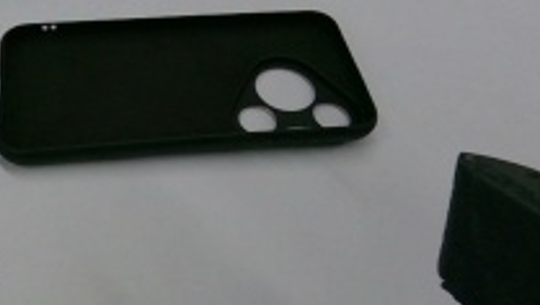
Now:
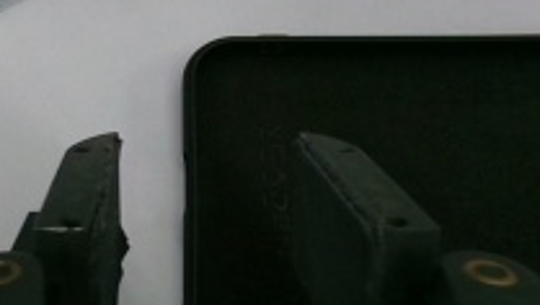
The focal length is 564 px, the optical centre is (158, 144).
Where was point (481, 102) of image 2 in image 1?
[159, 51]
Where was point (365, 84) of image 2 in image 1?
[100, 46]
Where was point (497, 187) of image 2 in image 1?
[165, 85]
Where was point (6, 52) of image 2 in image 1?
out of view
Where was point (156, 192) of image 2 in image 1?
out of view
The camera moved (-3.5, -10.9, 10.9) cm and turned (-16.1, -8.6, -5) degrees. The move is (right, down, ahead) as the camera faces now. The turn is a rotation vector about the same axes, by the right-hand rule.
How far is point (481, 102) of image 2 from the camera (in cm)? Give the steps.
Same point in image 1: (159, 51)
Lens distortion: small
Corrected for the turn = (159, 51) rotated by (16.1, 8.6, 5) degrees = (265, -123)
Parallax in y = -123 - 102 = -225 px
Pixels from centre = -123 - 144 = -267 px
Depth = (focal length * move down - pixels from centre * move ahead) / parallax = (564 * (-10.9) - (-267) * 10.9) / (-225) = (-6147.6 - (-2910.3)) / (-225) = -3237.3 / (-225) = 14.4 cm
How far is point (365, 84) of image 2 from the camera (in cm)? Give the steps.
Same point in image 1: (100, 46)
Lens distortion: small
Corrected for the turn = (100, 46) rotated by (16.1, 8.6, 5) degrees = (201, -131)
Parallax in y = -131 - 84 = -215 px
Pixels from centre = -131 - 144 = -275 px
Depth = (focal length * move down - pixels from centre * move ahead) / parallax = (564 * (-10.9) - (-275) * 10.9) / (-215) = (-6147.6 - (-2997.5)) / (-215) = -3150.1 / (-215) = 14.7 cm
